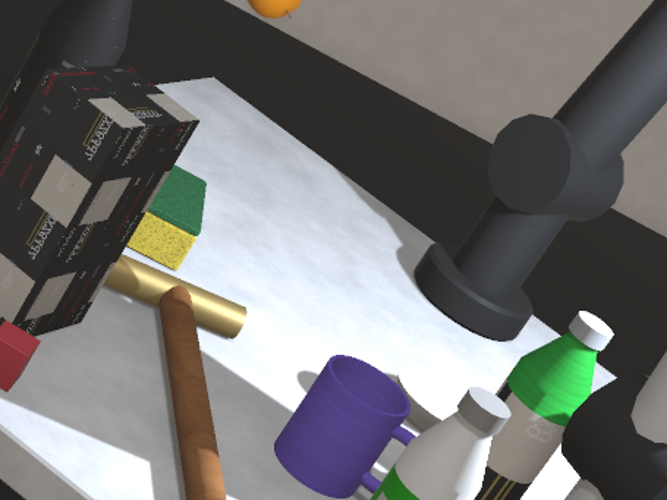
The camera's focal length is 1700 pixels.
[request] How far off is the surface at [100, 59] from whoever took this picture (inches)?
[reply] 50.4 in
[request] From where this photo was taken, how far away is the hammer at [189, 392] (inches)?
[reply] 45.1 in
[request] From where this photo was taken, how far away is the surface at [226, 335] (inches)?
[reply] 51.1 in
[request] hey which is further back, the box at [62, 200] or the surface at [502, 179]
[reply] the surface at [502, 179]
[request] depth of the surface at [449, 434]
Measure in inches.
[reply] 40.0 in
